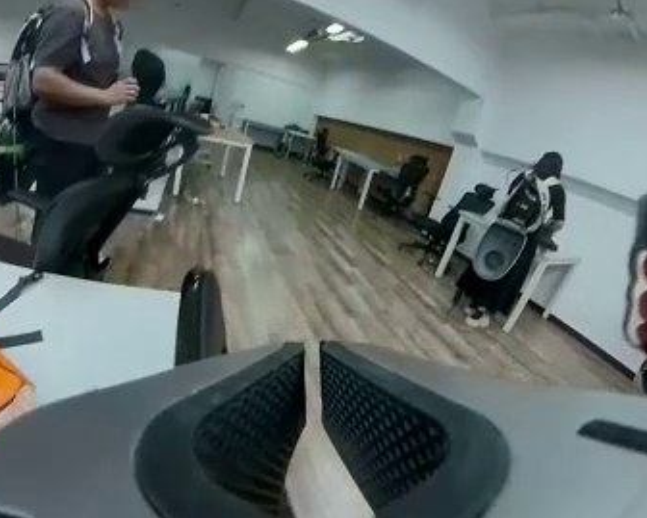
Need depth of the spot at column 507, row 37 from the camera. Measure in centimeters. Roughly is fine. about 270 cm
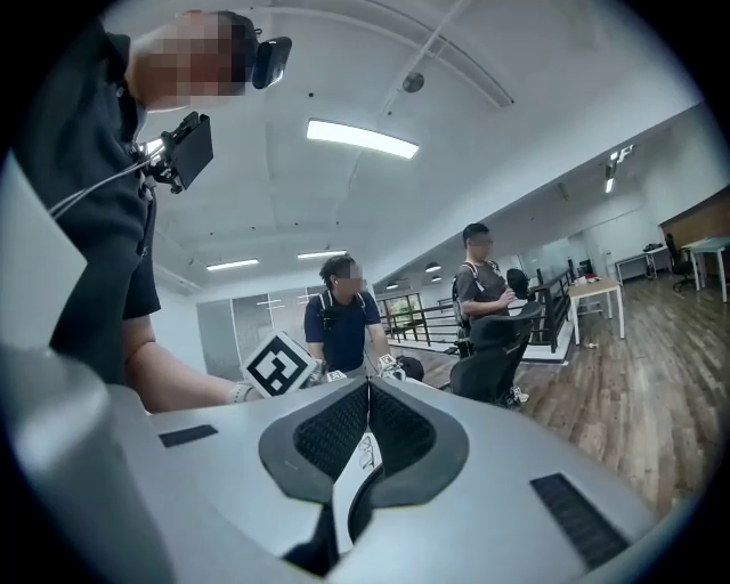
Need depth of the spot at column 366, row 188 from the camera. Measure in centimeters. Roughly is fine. about 327 cm
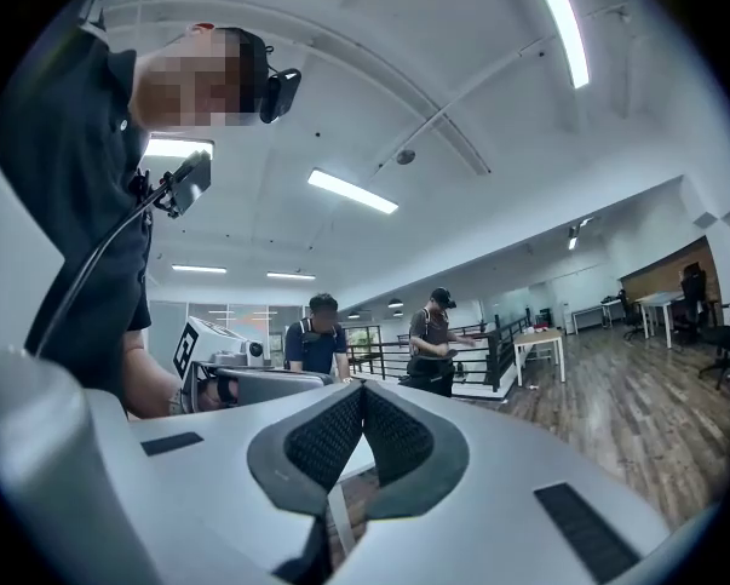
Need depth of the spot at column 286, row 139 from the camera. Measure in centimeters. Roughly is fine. about 186 cm
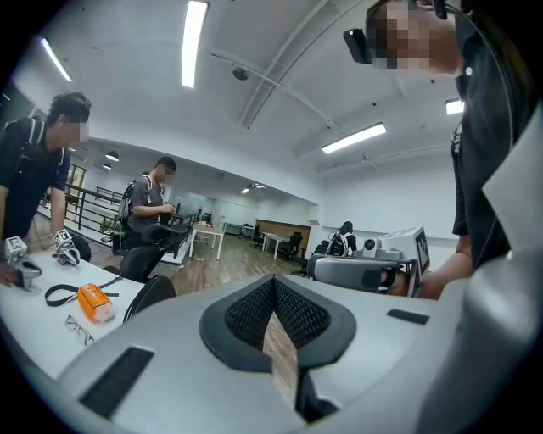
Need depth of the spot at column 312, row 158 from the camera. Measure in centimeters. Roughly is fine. about 350 cm
